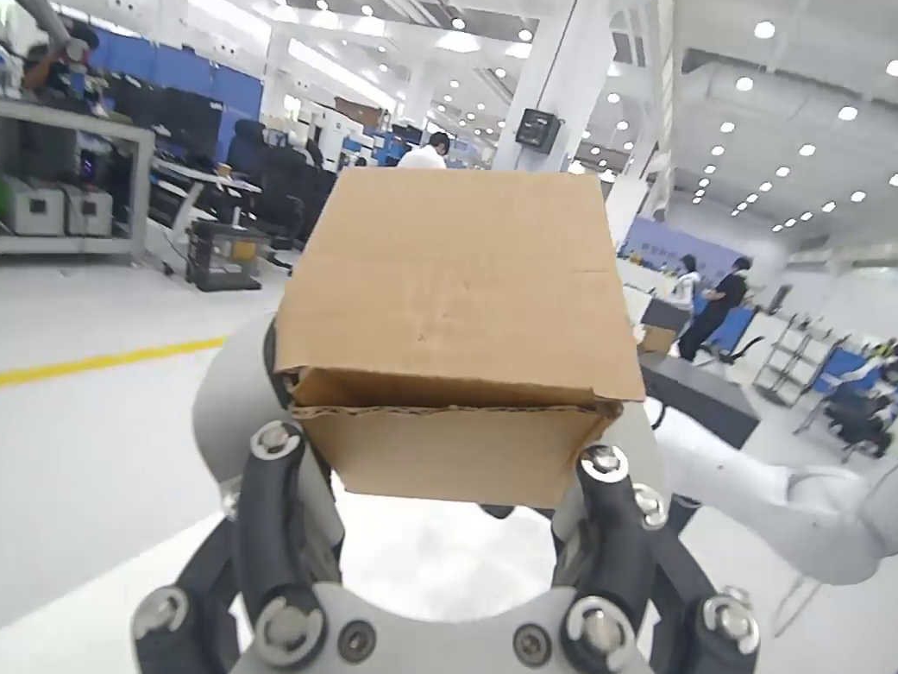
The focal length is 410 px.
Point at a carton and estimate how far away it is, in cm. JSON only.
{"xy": [457, 306], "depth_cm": 9.2}
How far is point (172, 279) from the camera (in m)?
2.825
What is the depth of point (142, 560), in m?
0.462
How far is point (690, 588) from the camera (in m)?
0.078
